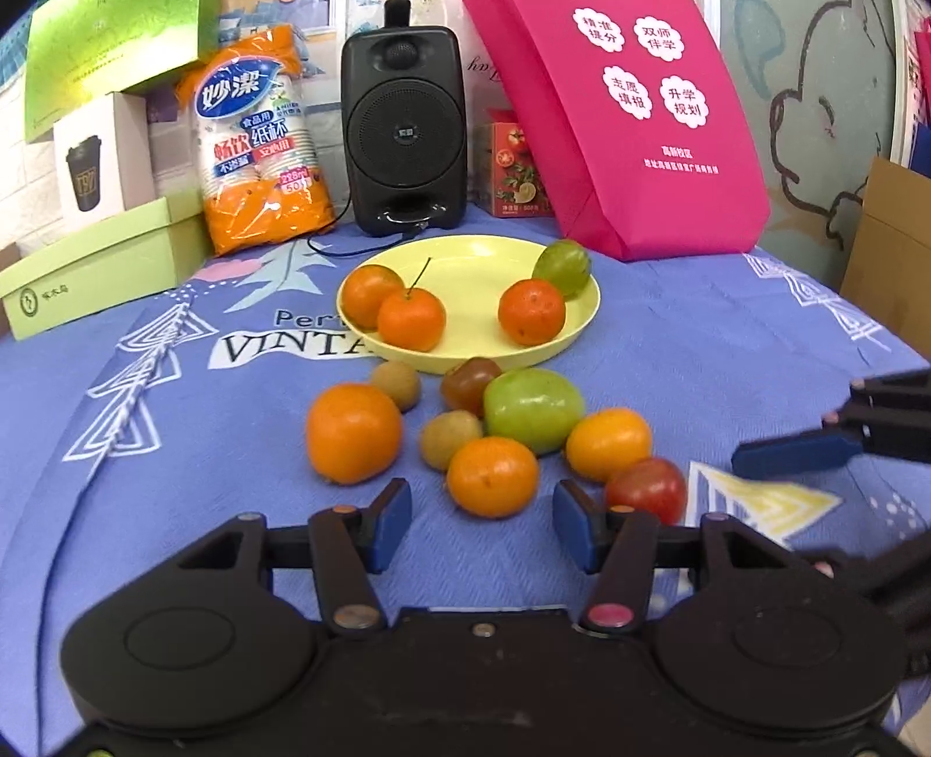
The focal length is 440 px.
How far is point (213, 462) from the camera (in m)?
0.18
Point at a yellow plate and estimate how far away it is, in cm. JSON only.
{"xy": [466, 257], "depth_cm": 36.8}
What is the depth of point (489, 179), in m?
0.46
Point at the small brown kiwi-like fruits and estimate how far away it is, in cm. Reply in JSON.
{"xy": [450, 437], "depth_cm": 17.6}
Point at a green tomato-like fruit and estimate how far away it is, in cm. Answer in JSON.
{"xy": [533, 408], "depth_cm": 17.7}
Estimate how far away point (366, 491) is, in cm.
17.5
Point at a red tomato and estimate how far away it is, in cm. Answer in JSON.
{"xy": [647, 490], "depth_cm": 13.7}
